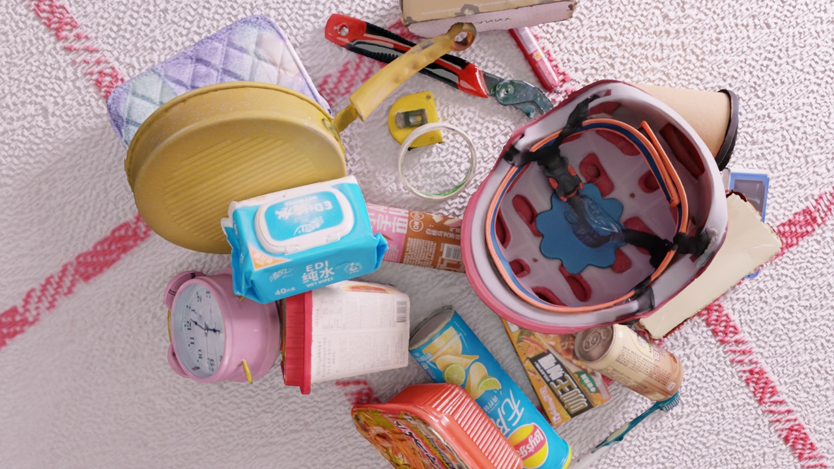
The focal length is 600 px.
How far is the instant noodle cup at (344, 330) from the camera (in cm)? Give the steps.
Opposite edges: (281, 337), (409, 337)
True size parallel to the image plane ≈ 13.2 cm
Apparent size = 409 - 281 = 128 px
Depth = focal length × true size / apparent size = 600 × 13.2 / 128 = 61.9 cm
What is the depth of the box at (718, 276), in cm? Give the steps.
Opposite edges: (752, 205), (656, 339)
True size parallel to the image plane ≈ 17.6 cm
Apparent size = √((752 - 656)² + (339 - 205)²) = 165 px
Depth = focal length × true size / apparent size = 600 × 17.6 / 165 = 64.0 cm
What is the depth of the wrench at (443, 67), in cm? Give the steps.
Opposite edges: (326, 24), (551, 107)
True size parallel to the image plane ≈ 25.8 cm
Apparent size = √((551 - 326)² + (107 - 24)²) = 240 px
Depth = focal length × true size / apparent size = 600 × 25.8 / 240 = 64.5 cm
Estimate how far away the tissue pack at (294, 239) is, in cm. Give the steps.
Opposite edges: (232, 276), (387, 241)
True size parallel to the image plane ≈ 14.6 cm
Apparent size = √((387 - 232)² + (276 - 241)²) = 159 px
Depth = focal length × true size / apparent size = 600 × 14.6 / 159 = 55.1 cm
